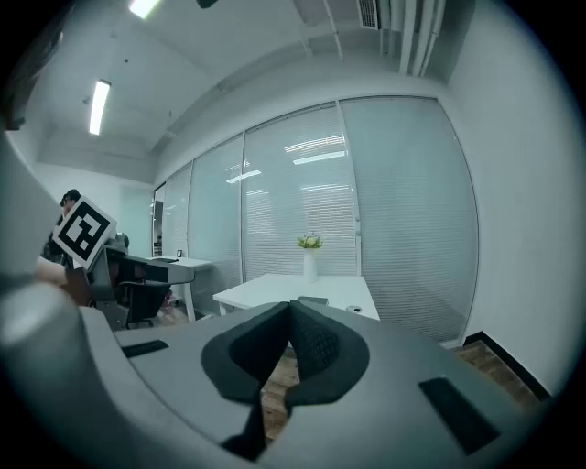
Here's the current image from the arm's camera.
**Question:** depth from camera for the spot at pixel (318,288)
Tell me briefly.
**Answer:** The distance from the camera to the spot at pixel (318,288) is 30 inches.

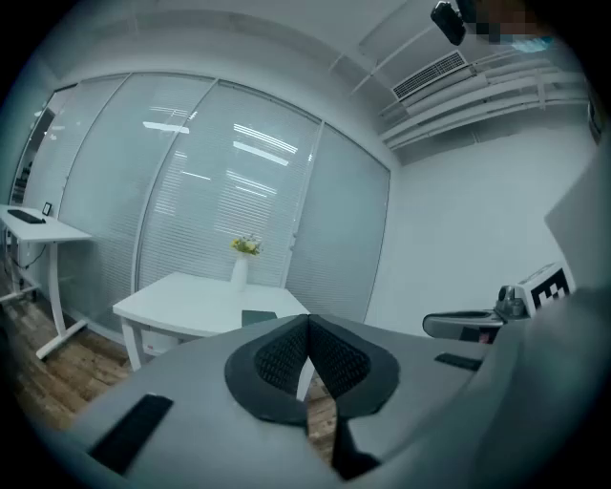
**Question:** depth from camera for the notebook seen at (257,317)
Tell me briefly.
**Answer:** The distance from the camera to the notebook seen at (257,317) is 20 inches.

